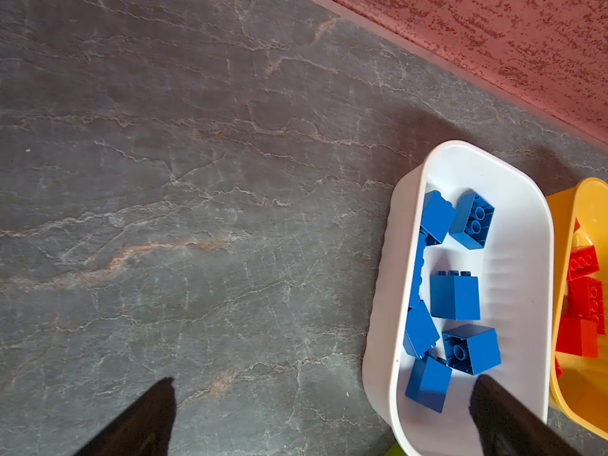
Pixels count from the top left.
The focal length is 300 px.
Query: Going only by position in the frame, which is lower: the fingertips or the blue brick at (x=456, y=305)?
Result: The fingertips are lower in the frame.
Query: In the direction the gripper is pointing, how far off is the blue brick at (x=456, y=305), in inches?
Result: Roughly 6.0 inches ahead of the tips.
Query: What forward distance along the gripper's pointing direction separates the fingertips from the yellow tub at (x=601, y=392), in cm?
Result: 16.2 centimetres forward.
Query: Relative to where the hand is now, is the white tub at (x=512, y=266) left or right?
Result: Looks like right.
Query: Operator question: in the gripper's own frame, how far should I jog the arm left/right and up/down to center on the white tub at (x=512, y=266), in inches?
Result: In gripper coordinates, pointing the fingers straight at the white tub at (x=512, y=266) calls for a shift of 8.0 inches to the right and 3.7 inches down.
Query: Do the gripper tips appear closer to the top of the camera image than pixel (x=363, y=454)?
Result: Yes.
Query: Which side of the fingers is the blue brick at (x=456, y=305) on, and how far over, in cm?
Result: Close to 12.5 centimetres to the right.
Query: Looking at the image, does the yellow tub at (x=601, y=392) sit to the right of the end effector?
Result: yes
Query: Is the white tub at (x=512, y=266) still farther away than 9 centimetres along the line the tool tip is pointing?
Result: yes
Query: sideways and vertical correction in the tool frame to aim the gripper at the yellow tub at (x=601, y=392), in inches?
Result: Move the gripper 12.7 inches to the right and 9.1 inches down.
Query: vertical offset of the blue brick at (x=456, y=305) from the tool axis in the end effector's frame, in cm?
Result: The up/down offset of the blue brick at (x=456, y=305) from the tool axis, in the gripper's own frame, is 10.1 centimetres down.
